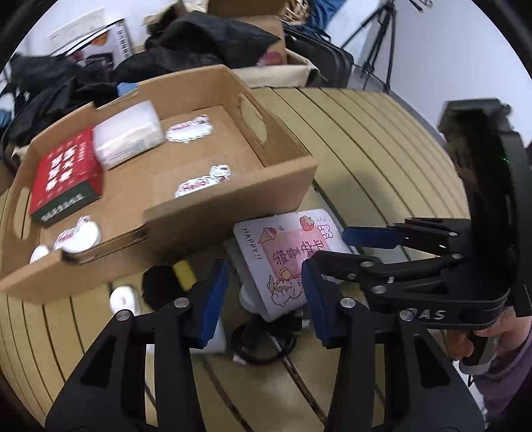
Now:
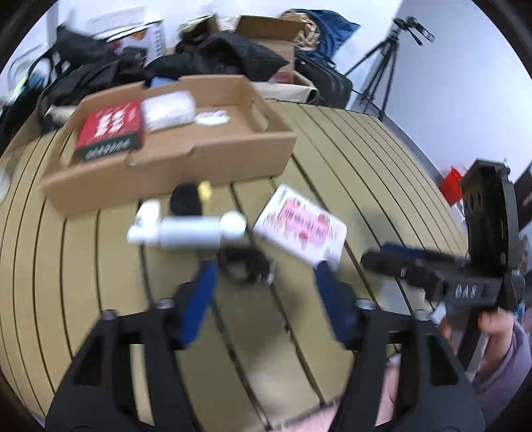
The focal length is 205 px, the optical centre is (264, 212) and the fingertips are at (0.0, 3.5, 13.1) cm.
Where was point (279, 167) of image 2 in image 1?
[293, 202]
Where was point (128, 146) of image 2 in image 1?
[83, 200]
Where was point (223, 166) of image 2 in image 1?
[208, 223]
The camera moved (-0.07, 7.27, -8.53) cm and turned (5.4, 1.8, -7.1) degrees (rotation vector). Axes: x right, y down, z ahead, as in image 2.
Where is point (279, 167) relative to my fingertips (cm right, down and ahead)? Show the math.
Same point in image 1: (293, 202)
Lens distortion: small
With the camera's turn undone = (293, 202) rotated by (-5.4, -1.8, 7.1) degrees = (286, 225)
Disparity in y = 225 − 167 = 58 px
Pixels from centre = 225 − 212 = 13 px
Depth = (focal length × move down − pixels from centre × move ahead) ÷ disparity = (205 × 7.27 − 13 × (-8.53)) ÷ 58 = (1490.35 − (-110.89)) ÷ 58 = 1601.24 ÷ 58 = 27.6 cm
Right of the camera = (x − centre x) × depth ÷ focal length = (279 − 264) × 27.6 ÷ 205 = 2.0 cm
Down from the camera = (y − centre y) × depth ÷ focal length = (167 − 212) × 27.6 ÷ 205 = -6.1 cm
From the fingertips = (right, down, depth) − fingertips = (2.0, -6.1, 27.6) − (0.0, 3.5, 13.1) = (2.0, -9.6, 14.5) cm
Would closing now pinch that exact spot? no
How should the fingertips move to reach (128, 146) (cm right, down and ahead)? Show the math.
Same point in image 1: (83, 200)
Lens distortion: too large to triangulate
Estimated depth ≈ 24.0 cm
Right of the camera ≈ -19.8 cm
Down from the camera ≈ -9.5 cm
From the fingertips = (right, down, depth) − fingertips = (-19.8, -9.5, 24.0) − (0.0, 3.5, 13.1) = (-19.8, -13.0, 10.9) cm
Would closing now pinch that exact spot? no
